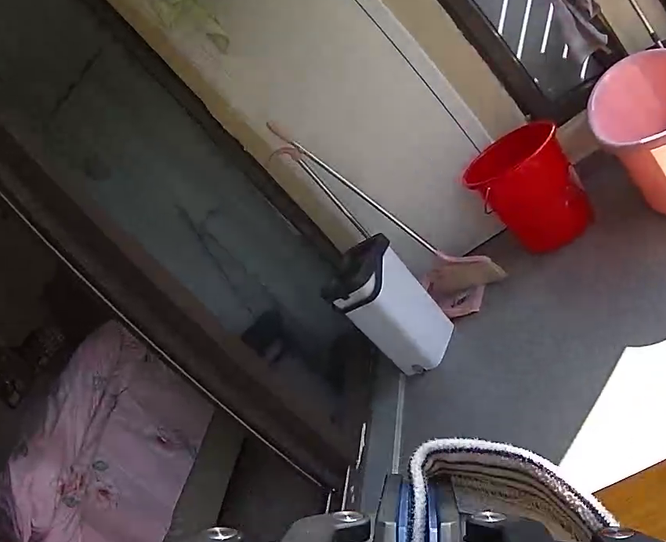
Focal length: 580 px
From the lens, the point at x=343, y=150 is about 1.93 metres away.
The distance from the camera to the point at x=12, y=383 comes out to 1.48 metres.
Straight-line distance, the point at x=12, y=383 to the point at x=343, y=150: 1.26 metres.
